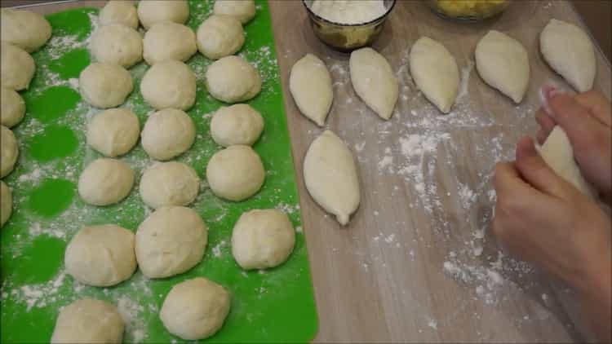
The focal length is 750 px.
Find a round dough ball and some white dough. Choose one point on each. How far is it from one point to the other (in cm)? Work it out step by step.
Round dough ball: pixel (170, 241), depth ≈ 74.1 cm
White dough: pixel (332, 176), depth ≈ 79.6 cm
Offset across the image ≈ 17.5 cm
Depth offset = 79.6 - 74.1 = 5.5 cm
Total distance = √(offset across the image² + depth offset²) = √(17.5² + 5.5²) = 18.3 cm
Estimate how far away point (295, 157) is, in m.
0.83
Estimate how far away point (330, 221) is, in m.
0.79
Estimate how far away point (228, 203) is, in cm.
80.2
